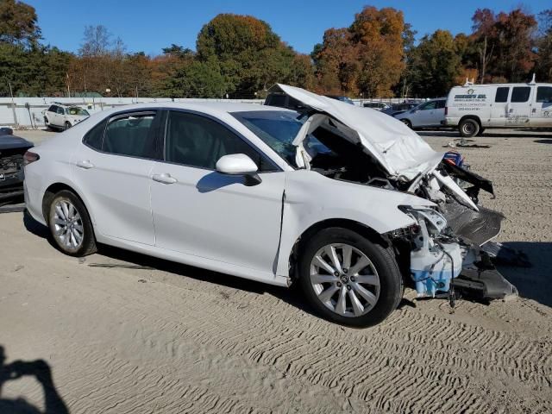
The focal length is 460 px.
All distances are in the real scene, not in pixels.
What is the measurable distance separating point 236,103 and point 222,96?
160ft

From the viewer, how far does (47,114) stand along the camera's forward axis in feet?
91.8

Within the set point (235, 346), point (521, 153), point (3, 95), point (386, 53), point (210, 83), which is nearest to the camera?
point (235, 346)

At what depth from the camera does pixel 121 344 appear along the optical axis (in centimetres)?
326

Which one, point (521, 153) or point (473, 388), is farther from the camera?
point (521, 153)

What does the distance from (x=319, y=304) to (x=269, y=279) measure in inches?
17.1

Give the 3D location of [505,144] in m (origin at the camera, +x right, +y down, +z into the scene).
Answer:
(7.52, -2.05, 15.12)

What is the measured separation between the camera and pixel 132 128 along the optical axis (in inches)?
174

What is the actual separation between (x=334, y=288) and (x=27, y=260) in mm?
3409

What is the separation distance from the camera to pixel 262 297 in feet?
13.1

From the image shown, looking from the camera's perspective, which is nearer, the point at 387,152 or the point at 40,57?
the point at 387,152

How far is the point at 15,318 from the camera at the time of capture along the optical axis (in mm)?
3652

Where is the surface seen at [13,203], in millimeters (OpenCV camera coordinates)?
(-4245, -49, 7473)

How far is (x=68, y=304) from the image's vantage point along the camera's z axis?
3885mm

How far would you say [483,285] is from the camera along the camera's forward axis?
137 inches

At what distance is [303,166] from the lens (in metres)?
3.63

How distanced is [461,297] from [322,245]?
1316mm

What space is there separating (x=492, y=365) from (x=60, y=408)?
2626 millimetres

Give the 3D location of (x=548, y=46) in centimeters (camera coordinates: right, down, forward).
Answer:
(2871, -1692, 4862)

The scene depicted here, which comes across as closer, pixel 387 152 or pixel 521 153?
pixel 387 152

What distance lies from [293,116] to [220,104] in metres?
0.73

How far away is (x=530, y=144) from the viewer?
589 inches

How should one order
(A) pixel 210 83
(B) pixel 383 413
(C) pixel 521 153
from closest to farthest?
1. (B) pixel 383 413
2. (C) pixel 521 153
3. (A) pixel 210 83
